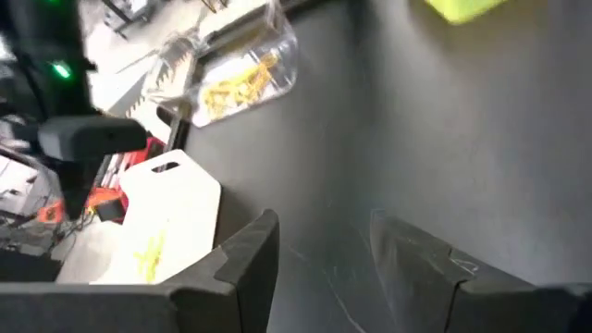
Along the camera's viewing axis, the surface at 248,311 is 66 mm out.
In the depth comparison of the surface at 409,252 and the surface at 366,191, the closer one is the surface at 409,252.
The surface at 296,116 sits 449 mm from the camera.
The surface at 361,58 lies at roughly 437 mm from the camera.
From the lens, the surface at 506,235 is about 251 mm away.
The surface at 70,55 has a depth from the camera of 230 mm.
